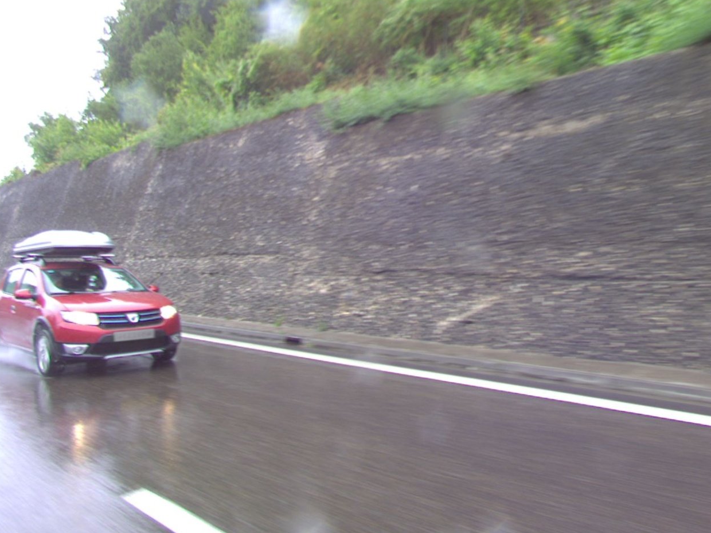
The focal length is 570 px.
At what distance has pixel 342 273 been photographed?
11211 mm

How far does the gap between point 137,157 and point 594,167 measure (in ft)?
58.7

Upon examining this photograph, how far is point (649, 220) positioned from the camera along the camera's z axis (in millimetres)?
6978

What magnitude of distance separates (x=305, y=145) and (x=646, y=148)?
8.09m

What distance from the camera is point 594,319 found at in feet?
23.6

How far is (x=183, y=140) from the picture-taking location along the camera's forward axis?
1958 centimetres

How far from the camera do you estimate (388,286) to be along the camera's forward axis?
1017 centimetres

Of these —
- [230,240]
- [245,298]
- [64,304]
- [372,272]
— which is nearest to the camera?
[64,304]

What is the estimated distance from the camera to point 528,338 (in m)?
7.88

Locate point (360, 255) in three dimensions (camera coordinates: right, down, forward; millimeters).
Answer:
(105, -204, 10937)

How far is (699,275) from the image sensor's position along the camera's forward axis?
21.0ft

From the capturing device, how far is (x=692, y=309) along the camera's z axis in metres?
6.37

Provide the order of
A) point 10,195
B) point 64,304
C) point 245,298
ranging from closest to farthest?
point 64,304 < point 245,298 < point 10,195

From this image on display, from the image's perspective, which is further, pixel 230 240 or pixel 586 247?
pixel 230 240

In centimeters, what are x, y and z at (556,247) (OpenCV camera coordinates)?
(285, -25, 788)

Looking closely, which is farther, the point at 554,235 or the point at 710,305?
the point at 554,235

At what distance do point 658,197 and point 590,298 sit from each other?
153cm

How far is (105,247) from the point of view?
21.3 metres

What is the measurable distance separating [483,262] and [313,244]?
4.48 meters

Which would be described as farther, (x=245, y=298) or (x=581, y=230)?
(x=245, y=298)

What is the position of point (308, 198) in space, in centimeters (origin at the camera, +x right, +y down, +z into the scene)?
(-103, -148, 1290)

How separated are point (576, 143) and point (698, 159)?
70.0 inches

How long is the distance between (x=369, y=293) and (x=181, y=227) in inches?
331
